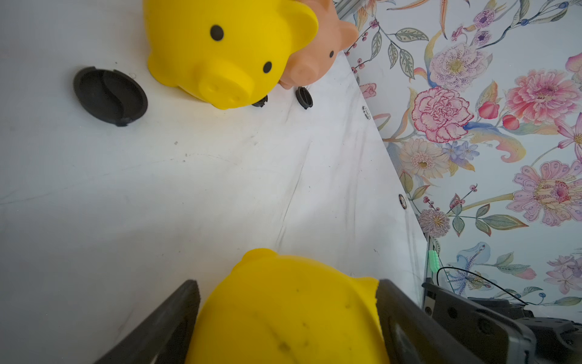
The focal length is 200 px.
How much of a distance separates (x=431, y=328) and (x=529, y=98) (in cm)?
71.0

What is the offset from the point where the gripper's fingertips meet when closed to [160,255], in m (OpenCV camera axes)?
(-0.077, -0.006, 0.028)

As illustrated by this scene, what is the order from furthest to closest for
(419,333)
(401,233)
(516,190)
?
(516,190) > (401,233) > (419,333)

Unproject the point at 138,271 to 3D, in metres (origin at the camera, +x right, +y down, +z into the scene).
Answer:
(-0.083, 0.049, 0.113)

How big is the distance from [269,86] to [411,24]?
65.9 centimetres

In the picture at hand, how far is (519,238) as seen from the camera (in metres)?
0.545

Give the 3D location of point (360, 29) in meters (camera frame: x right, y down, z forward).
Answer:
(0.232, -0.448, 0.658)

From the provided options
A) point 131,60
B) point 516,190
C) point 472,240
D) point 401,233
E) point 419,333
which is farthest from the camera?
point 472,240

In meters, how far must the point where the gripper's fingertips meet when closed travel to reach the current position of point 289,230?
0.113

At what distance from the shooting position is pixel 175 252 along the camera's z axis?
0.129 m

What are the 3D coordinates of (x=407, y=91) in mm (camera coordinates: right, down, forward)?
(362, -244, 619)

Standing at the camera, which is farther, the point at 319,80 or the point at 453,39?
the point at 453,39

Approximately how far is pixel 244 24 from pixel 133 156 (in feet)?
0.335

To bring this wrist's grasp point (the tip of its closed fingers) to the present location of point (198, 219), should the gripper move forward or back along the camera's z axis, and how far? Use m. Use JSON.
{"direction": "forward", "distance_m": 0.051}

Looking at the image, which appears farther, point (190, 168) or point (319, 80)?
point (319, 80)

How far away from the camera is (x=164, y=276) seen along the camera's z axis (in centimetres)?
12.1

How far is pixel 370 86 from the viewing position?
0.673 metres

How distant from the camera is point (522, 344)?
118 mm

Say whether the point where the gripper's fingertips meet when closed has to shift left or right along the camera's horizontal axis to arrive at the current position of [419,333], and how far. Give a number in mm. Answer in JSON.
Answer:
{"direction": "right", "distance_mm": 44}

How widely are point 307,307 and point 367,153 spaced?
1.456ft

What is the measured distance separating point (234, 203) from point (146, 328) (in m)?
0.110

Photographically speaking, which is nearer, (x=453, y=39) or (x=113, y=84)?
(x=113, y=84)

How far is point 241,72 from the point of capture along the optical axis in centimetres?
13.0

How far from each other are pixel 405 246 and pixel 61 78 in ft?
1.808

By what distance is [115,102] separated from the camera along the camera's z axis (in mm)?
129

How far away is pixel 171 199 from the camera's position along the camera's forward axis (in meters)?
0.138

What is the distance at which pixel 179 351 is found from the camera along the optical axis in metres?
0.080
